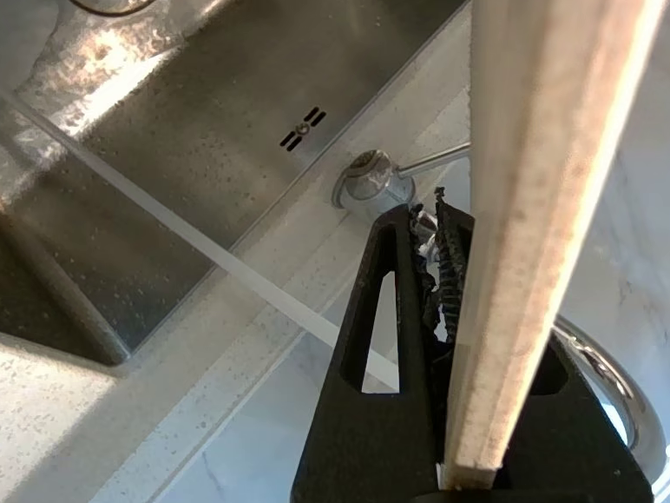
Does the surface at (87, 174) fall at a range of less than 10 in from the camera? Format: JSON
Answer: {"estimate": false}
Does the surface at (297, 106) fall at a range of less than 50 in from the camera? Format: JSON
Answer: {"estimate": true}
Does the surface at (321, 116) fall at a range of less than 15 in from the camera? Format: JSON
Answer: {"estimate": false}
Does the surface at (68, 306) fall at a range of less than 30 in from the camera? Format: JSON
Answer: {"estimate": true}
